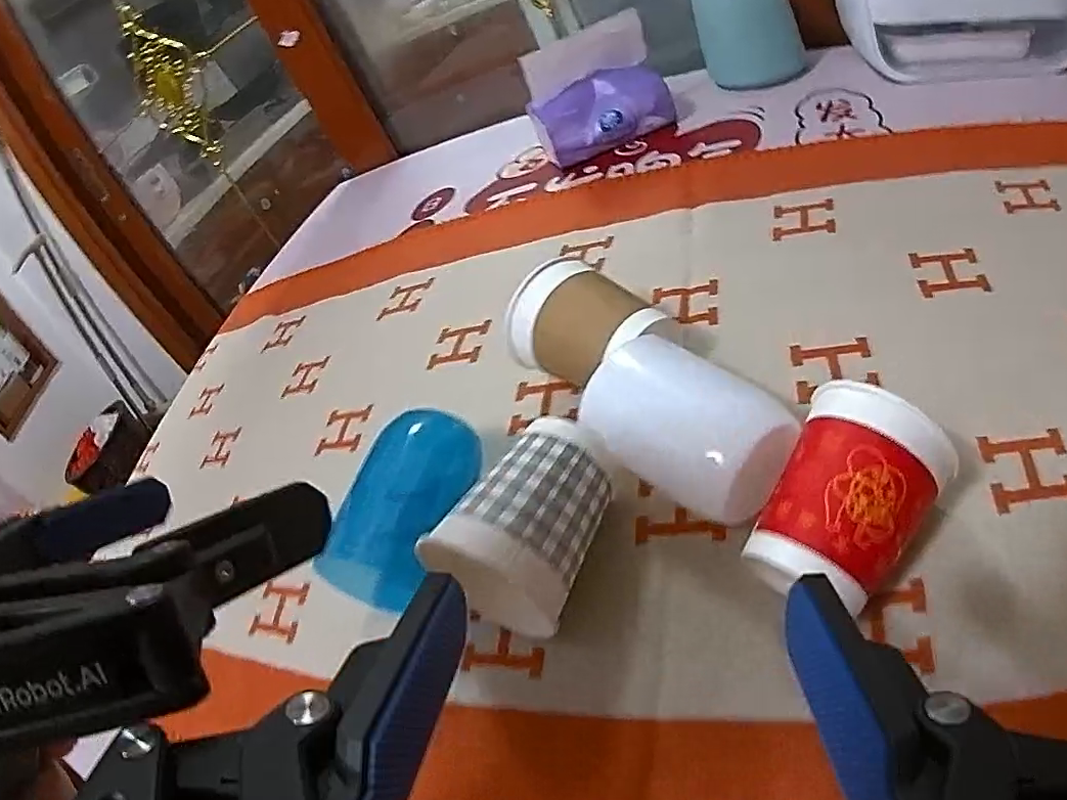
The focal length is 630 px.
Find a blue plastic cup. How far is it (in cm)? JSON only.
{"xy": [420, 465], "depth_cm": 30.5}
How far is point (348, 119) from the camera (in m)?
0.782
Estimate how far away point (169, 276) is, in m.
1.100
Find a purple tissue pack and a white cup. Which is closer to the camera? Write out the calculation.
Purple tissue pack: pixel (614, 105), depth: about 55.9 cm
White cup: pixel (676, 419), depth: about 27.1 cm
Compare the depths: 27.1 < 55.9
Closer: white cup
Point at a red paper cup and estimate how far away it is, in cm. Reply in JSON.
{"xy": [858, 484], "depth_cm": 21.3}
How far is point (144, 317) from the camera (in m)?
1.121
